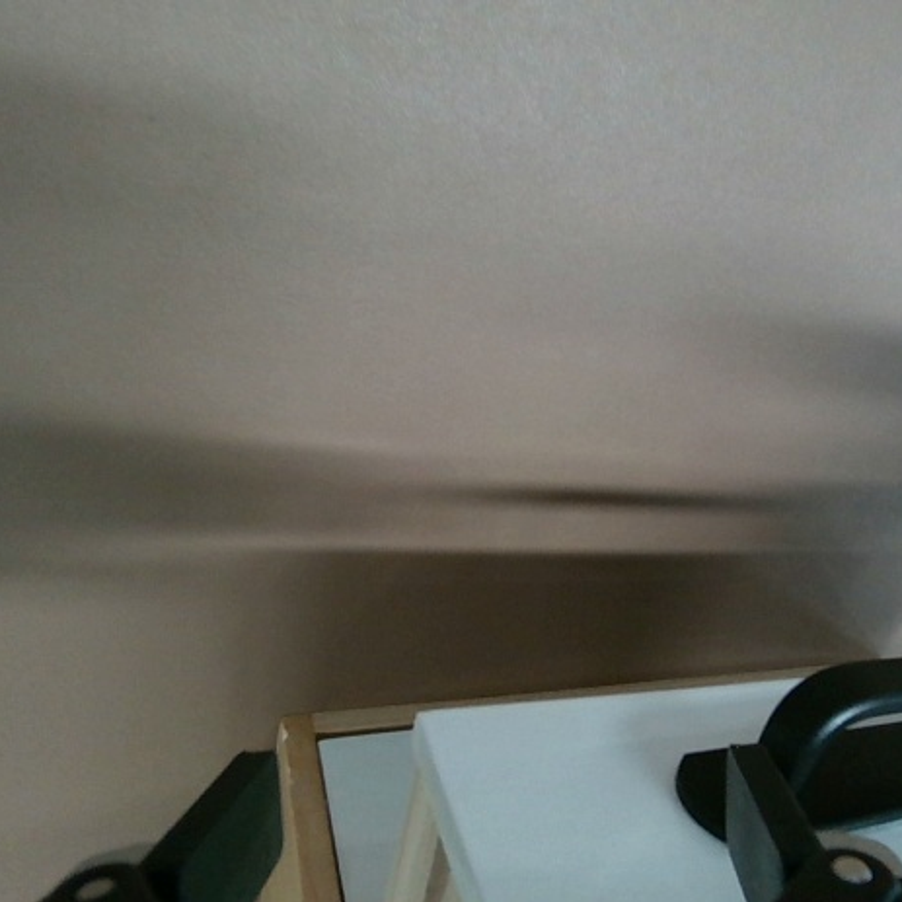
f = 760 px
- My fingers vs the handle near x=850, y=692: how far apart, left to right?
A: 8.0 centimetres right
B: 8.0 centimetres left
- A
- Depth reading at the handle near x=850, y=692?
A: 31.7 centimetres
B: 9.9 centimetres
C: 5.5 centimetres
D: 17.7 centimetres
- D
